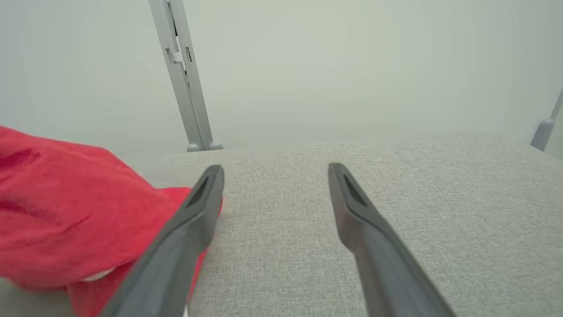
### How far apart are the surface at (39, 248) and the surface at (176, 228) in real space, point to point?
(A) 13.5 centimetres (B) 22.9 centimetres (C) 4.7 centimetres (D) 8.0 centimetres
A

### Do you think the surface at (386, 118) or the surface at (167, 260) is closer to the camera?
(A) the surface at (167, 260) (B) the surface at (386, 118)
A

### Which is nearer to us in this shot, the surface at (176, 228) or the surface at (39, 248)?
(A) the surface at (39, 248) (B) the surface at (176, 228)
B

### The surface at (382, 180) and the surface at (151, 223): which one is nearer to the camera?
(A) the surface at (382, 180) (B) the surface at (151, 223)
B

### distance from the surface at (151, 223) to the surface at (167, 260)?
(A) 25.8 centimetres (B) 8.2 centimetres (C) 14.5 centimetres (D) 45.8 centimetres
C

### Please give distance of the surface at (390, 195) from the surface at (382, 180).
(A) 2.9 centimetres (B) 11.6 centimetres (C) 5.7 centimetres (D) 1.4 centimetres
A

